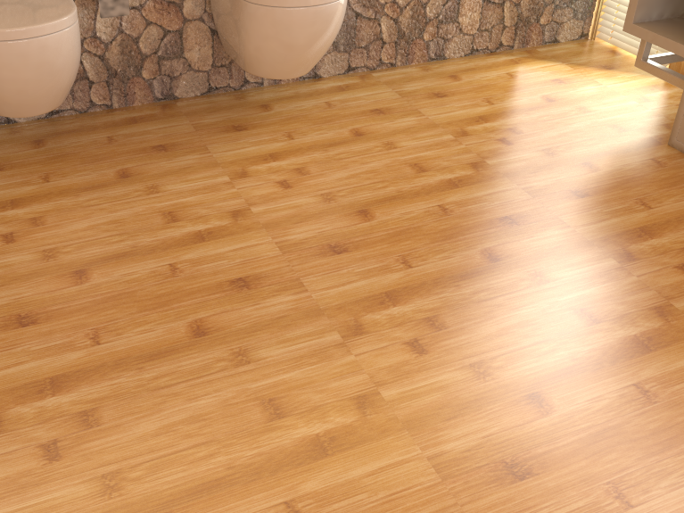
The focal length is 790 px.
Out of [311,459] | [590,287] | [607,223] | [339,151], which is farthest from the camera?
[339,151]

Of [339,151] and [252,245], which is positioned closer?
[252,245]

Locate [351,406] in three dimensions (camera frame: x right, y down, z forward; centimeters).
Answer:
(2, 32, 170)

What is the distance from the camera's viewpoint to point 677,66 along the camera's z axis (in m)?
3.33

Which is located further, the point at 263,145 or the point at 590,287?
the point at 263,145

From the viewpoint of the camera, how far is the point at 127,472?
1526 millimetres

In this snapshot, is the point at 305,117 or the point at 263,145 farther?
the point at 305,117

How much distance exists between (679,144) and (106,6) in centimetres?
199

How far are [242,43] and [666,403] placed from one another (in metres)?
1.69

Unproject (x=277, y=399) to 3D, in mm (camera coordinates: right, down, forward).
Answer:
(-139, 307, 1708)

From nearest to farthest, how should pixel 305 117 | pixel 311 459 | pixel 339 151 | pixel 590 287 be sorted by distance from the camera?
pixel 311 459 → pixel 590 287 → pixel 339 151 → pixel 305 117

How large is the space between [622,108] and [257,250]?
5.50ft

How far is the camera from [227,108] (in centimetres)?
295

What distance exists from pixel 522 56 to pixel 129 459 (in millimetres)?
2633

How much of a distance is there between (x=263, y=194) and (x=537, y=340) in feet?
3.15

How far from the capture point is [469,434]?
5.42 ft

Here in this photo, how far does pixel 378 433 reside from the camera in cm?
164

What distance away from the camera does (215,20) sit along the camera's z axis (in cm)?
284

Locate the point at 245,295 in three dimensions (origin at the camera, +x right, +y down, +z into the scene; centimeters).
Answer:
(-25, 10, 200)

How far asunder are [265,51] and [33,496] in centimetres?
161

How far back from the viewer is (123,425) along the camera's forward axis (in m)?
1.63

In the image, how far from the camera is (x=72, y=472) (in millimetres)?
1519

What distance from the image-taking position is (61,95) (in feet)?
7.90
